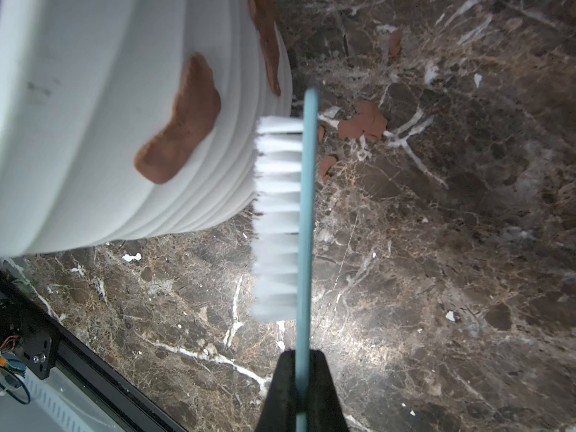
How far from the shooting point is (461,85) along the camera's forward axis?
170 millimetres

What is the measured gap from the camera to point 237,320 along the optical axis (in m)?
0.24

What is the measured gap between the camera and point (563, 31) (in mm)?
149

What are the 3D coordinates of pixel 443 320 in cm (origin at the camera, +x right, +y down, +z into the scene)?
(11.7, 7.3, 17.5)

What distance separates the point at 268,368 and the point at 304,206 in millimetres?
208

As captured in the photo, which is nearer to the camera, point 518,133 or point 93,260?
point 518,133

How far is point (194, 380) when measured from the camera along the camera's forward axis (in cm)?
26.1

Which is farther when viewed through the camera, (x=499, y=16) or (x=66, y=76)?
(x=499, y=16)

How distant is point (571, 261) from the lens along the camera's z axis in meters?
0.15

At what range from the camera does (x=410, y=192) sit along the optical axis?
0.600 feet

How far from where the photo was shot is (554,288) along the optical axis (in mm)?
151

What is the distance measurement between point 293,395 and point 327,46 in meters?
0.23

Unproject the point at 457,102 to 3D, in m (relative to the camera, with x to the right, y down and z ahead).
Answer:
(0.123, -0.076, 0.171)

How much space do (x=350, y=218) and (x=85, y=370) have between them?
389 millimetres

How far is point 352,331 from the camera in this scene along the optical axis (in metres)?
0.20

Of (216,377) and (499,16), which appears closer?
(499,16)

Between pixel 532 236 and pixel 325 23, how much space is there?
0.709ft

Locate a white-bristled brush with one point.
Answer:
[281,209]
